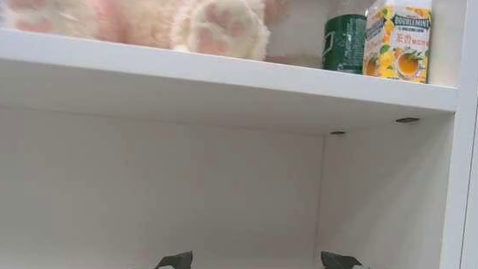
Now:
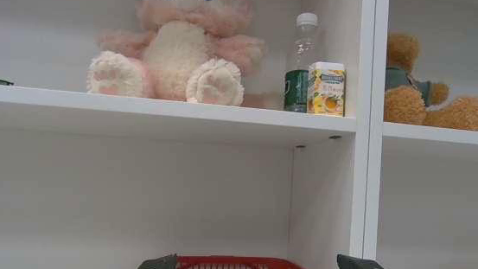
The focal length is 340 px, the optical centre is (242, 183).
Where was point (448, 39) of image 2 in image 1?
out of view
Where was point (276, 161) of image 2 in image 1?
[300, 152]
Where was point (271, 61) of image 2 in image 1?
[298, 13]
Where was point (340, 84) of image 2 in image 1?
[425, 32]
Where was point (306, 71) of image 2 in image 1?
[361, 17]
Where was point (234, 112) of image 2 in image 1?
[255, 71]
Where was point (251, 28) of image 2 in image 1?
out of view
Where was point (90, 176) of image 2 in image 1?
[42, 169]
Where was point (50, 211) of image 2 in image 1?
out of view
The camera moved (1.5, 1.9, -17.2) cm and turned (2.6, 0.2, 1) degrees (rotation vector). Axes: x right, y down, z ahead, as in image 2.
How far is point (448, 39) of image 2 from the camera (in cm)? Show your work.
Match in image 1: out of view, so can't triangulate
Depth: about 72.1 cm
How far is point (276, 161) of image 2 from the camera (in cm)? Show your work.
Match in image 1: (300, 152)
Lens distortion: small
Without the rotation = (300, 152) rotated by (-2.6, -0.2, -1) degrees = (298, 167)
Parallax in x = 298 - 276 = 22 px
Pixels from centre = 298 - 242 = 56 px
Depth = (focal length * move right - pixels from centre * move ahead) / parallax = (340 * 1.5 - 56 * (-17.2)) / 22 = (510 - (-963.2)) / 22 = 1473.2 / 22 = 67.0 cm
